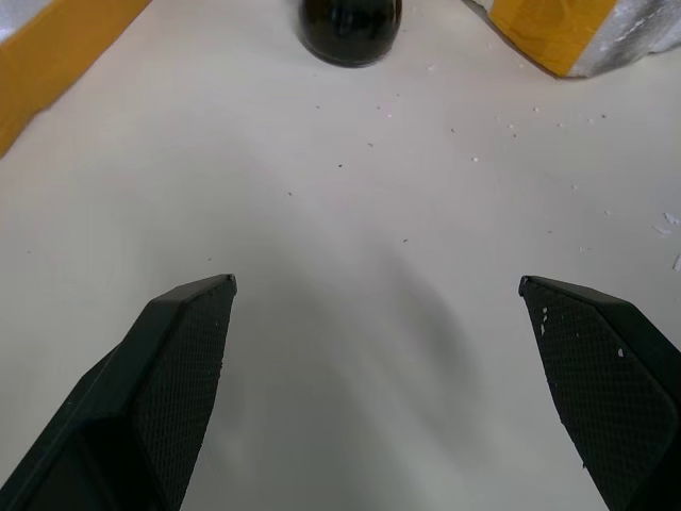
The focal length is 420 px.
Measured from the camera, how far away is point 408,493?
13.0cm

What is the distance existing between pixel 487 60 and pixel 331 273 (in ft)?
0.563

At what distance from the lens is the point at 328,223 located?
174mm

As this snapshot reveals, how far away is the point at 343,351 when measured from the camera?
0.149 meters

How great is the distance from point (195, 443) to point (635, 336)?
0.077 m

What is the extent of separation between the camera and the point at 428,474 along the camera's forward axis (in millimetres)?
133

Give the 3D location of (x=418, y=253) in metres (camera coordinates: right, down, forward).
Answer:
(0.033, -0.001, 0.173)

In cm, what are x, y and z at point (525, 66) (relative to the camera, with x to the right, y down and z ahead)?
(11.0, -11.3, 24.7)

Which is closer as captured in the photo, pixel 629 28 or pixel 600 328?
pixel 600 328

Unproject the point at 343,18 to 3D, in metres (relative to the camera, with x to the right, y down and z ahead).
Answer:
(0.002, -0.118, 0.206)

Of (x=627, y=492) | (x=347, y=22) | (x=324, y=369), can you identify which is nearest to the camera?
(x=627, y=492)

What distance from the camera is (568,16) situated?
0.225m

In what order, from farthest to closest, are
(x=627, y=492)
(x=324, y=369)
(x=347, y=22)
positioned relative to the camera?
(x=347, y=22) > (x=324, y=369) > (x=627, y=492)

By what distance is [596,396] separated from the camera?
74 millimetres

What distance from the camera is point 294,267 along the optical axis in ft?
0.531

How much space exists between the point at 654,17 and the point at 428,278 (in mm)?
221

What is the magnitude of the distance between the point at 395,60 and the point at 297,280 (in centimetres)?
14.5

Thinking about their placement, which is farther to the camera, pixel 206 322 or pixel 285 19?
pixel 285 19

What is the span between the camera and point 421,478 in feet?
0.434

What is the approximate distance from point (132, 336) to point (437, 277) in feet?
0.408

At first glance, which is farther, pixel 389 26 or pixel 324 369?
pixel 389 26

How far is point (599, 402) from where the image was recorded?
0.073 metres

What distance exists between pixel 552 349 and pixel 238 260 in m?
0.110
